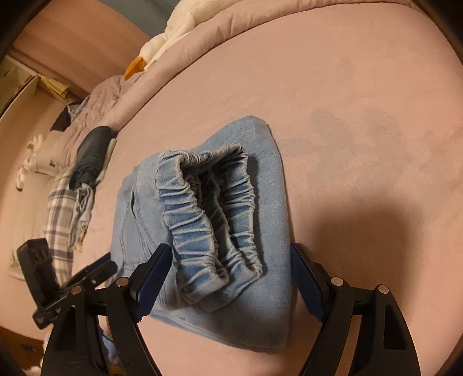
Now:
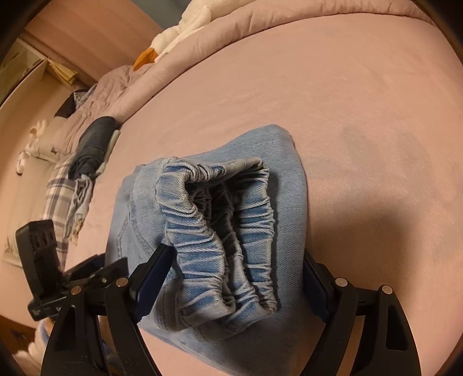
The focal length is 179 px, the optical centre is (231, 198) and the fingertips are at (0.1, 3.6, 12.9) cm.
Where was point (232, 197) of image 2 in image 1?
[218, 180]
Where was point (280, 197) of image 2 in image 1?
[259, 176]
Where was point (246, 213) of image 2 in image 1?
[230, 192]
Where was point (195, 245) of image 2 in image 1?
[187, 226]
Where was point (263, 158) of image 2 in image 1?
[242, 144]
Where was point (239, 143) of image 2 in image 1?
[221, 134]
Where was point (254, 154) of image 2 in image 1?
[234, 141]
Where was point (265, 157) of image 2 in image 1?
[244, 143]
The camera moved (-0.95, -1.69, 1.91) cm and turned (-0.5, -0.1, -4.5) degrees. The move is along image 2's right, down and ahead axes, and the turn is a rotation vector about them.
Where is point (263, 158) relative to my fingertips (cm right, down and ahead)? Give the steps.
In image 1: (242, 144)
Lens distortion: small
Without the rotation = (242, 144) rotated by (0.5, 0.1, 4.5) degrees = (247, 143)
Disparity in x = 247 - 263 = -16 px
Pixels from centre = 247 - 231 = 16 px
Depth = (focal length × move right - pixels from centre × move ahead) / disparity = (179 × (-0.95) - 16 × 1.91) / (-16) = (-170.05 - 30.56) / (-16) = -200.61 / (-16) = 12.5 cm
Right of the camera = (x - centre x) × depth / focal length = (263 - 231) × 12.5 / 179 = 2.2 cm
Down from the camera = (y - centre y) × depth / focal length = (158 - 198) × 12.5 / 179 = -2.8 cm
Offset = (right, down, depth) - fingertips = (2.2, -2.8, 12.5) - (0.1, 3.6, 12.9) = (2.1, -6.4, -0.4) cm
Is that point where the fingertips would close? no
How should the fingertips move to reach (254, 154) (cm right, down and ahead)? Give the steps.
In image 1: (234, 141)
Lens distortion: small
Without the rotation = (234, 141) rotated by (0.5, 0.1, 4.5) degrees = (239, 140)
Disparity in x = 239 - 254 = -15 px
Pixels from centre = 239 - 231 = 8 px
Depth = (focal length × move right - pixels from centre × move ahead) / disparity = (179 × (-0.95) - 8 × 1.91) / (-15) = (-170.05 - 15.28) / (-15) = -185.33 / (-15) = 12.4 cm
Right of the camera = (x - centre x) × depth / focal length = (254 - 231) × 12.4 / 179 = 1.6 cm
Down from the camera = (y - centre y) × depth / focal length = (154 - 198) × 12.4 / 179 = -3.0 cm
Offset = (right, down, depth) - fingertips = (1.6, -3.0, 12.4) - (0.1, 3.6, 12.9) = (1.5, -6.6, -0.5) cm
Is that point where the fingertips would close? no
